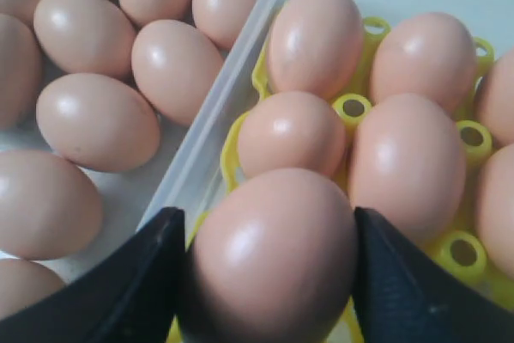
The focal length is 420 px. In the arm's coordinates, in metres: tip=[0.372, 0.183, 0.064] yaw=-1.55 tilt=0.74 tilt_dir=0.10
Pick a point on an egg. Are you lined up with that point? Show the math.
Egg: pixel (272, 254)
Where the gripper would land if lowered vertically: (270, 237)
Error right in the picture: about 0.002 m
Error up in the picture: about -0.007 m
Picture right, in the arm's axes = (cos(yaw), sin(yaw)) = (cos(-1.55), sin(-1.55)) = (0.021, -1.000)
Picture up, in the arm's axes = (-sin(yaw), cos(yaw)) = (1.000, 0.021)
Move = error right * picture right + error up * picture up = 0.002 * (0.021, -1.000) + (-0.007) * (1.000, 0.021) = (-0.007, -0.002) m
Goal = tip + move = (0.372, 0.183) + (-0.007, -0.002) = (0.365, 0.181) m
Length of the move = sqrt((-0.007)^2 + (-0.002)^2) = 0.007 m
Lined up (within 0.02 m)? 0.007 < 0.02, so yes
